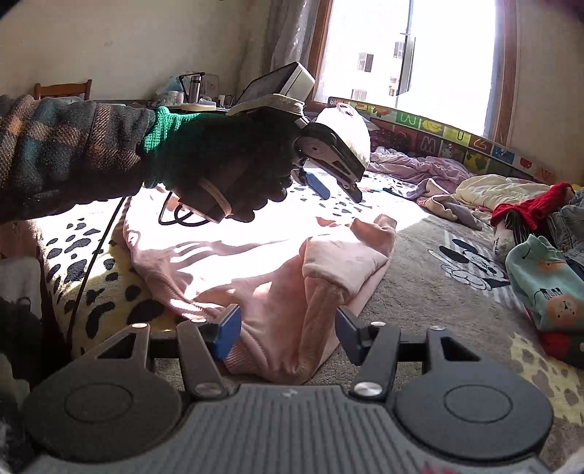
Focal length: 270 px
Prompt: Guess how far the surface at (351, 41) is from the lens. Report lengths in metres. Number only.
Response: 1.65

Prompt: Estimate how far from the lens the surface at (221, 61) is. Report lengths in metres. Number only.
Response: 1.91

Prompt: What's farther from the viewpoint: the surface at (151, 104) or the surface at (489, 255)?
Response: surface at (151, 104)

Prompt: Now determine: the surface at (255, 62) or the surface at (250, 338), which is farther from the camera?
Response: surface at (255, 62)

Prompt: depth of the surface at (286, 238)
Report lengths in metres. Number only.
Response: 0.38

